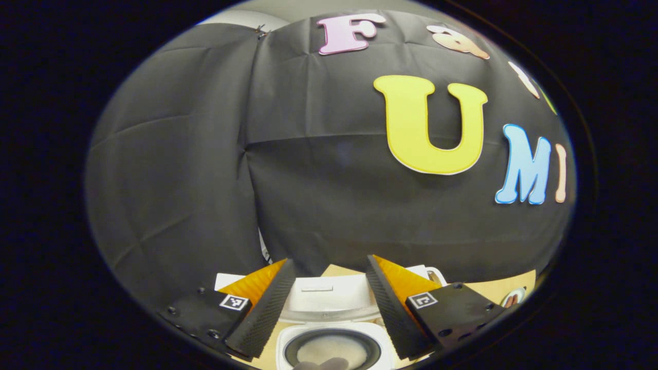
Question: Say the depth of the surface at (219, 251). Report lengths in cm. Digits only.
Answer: 53.5

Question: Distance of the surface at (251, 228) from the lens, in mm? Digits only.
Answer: 671

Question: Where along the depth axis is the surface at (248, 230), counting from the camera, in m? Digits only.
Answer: 0.659

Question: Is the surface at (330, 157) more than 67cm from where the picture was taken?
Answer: No

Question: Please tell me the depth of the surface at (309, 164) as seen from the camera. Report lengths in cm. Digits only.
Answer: 55.7

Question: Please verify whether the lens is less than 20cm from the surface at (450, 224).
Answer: No

